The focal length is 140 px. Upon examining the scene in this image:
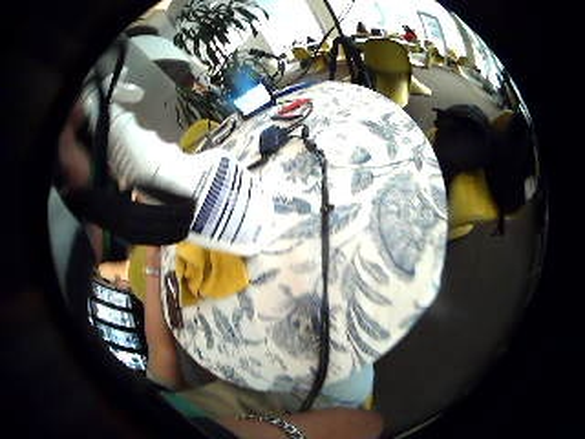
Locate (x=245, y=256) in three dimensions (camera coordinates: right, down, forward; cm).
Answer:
(-7.3, 6.5, 18.4)

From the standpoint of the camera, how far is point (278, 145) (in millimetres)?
242

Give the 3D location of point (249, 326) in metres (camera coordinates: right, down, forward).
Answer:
(-0.063, 0.152, 0.142)

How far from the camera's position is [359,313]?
10.6 cm

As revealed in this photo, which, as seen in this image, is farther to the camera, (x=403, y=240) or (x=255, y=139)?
(x=255, y=139)

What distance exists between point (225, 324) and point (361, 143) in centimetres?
34.0

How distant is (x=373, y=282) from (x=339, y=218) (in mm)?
77

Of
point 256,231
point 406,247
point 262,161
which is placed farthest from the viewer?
point 262,161

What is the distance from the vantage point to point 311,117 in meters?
0.25

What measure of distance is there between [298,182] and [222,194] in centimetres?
11.1

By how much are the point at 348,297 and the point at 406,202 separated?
0.12 m

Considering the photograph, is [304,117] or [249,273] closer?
[249,273]

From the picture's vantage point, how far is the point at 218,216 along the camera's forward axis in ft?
0.38

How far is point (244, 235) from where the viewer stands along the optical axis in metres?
0.15

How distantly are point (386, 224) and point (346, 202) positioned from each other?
0.168ft

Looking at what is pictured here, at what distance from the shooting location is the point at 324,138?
21.3cm

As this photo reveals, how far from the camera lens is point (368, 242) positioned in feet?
0.42

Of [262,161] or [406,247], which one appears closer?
[406,247]

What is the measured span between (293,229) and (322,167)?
9.4 centimetres

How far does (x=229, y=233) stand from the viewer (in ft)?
0.43

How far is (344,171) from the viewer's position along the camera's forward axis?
17.3 cm

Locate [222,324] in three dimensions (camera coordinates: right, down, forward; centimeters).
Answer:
(-11.6, 17.7, 15.7)

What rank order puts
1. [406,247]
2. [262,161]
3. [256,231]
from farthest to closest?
[262,161], [256,231], [406,247]
